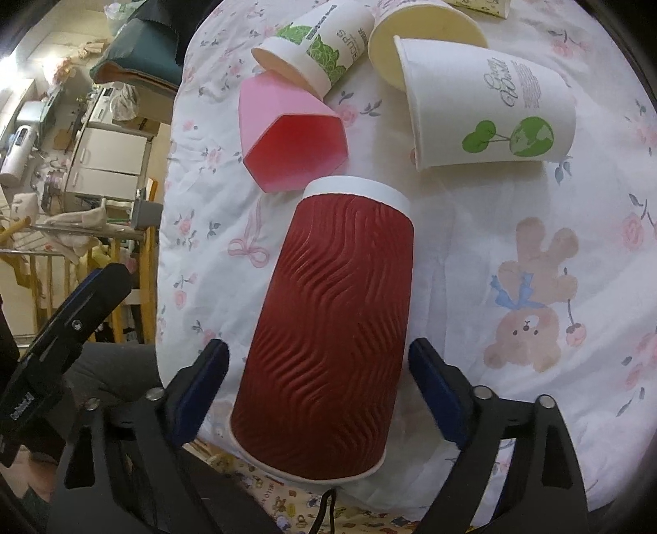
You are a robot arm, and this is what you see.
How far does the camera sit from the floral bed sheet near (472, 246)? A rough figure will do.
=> That's 112 mm.
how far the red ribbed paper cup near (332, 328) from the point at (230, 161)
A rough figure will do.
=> I get 212 mm.
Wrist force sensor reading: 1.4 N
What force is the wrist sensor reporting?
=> 1.4 N
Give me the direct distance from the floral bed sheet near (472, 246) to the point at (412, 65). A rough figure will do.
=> roughly 90 mm
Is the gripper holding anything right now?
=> No, its jaws are open
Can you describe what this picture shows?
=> An open black gripper is over a white floral cloth with several cups lying on it, and a cluttered room is visible to the left.
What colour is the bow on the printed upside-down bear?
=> Blue
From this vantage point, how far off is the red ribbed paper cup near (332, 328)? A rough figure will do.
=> Maybe 87 mm.
